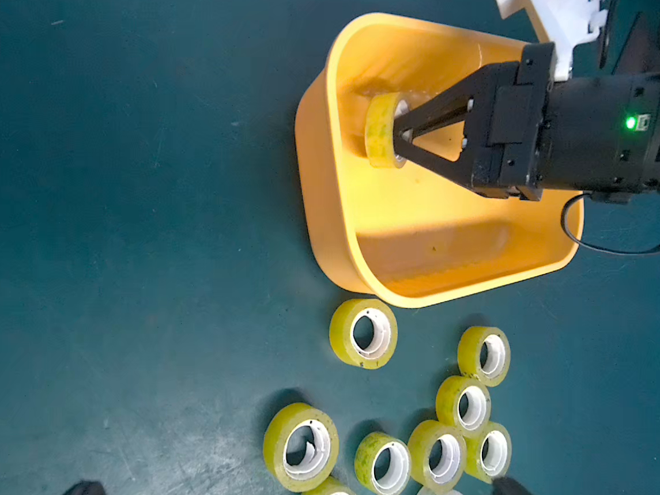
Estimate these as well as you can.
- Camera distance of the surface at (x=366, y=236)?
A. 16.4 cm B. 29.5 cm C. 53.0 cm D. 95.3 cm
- B.
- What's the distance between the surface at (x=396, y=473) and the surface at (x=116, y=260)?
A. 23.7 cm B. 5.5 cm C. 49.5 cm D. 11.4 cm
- A.
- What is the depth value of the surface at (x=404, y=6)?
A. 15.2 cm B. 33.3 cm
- B.
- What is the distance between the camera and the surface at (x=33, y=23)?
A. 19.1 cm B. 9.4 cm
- A.
